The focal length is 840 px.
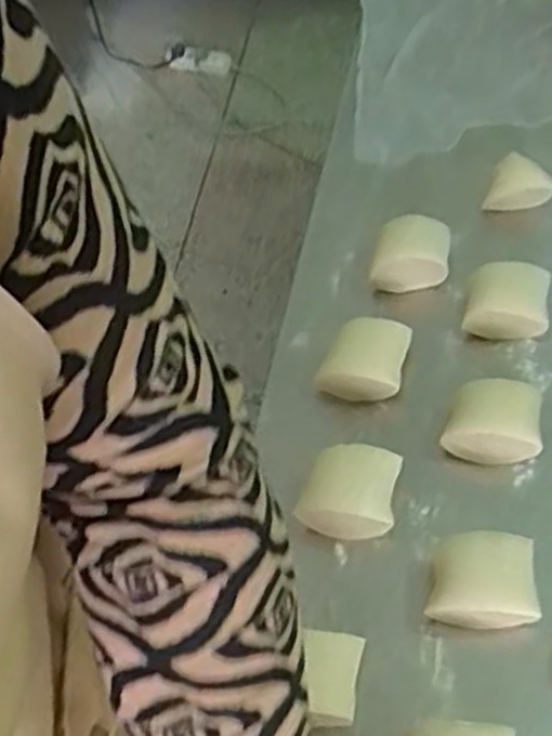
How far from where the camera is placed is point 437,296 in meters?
0.68

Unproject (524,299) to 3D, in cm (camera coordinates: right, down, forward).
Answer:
(18.4, -5.0, 61.3)

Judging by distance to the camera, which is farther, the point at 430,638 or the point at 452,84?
the point at 452,84

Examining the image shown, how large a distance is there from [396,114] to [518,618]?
49.3 cm

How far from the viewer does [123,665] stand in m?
0.32

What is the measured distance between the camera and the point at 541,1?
78.7 centimetres

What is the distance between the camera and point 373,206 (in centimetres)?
72.9

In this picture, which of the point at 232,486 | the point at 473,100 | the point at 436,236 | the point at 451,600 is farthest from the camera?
the point at 473,100

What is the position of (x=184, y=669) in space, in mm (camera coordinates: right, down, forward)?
(-34, 112, 307)

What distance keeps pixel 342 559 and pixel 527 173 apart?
0.36m

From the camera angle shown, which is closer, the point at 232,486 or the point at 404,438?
the point at 232,486

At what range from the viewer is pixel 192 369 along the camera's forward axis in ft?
0.97

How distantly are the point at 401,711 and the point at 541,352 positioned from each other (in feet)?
0.96

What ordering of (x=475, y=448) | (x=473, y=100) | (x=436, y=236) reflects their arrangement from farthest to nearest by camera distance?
(x=473, y=100)
(x=436, y=236)
(x=475, y=448)

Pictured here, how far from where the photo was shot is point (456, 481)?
582 mm

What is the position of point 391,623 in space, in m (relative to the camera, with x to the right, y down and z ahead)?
(0.073, 0.164, 0.518)

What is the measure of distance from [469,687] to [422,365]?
0.25 meters

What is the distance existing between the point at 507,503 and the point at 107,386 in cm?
37.4

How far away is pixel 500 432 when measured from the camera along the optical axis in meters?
0.55

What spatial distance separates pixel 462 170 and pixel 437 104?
0.343ft

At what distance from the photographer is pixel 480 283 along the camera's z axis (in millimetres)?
625

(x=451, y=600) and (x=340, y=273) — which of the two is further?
(x=340, y=273)

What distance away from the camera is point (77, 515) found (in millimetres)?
318
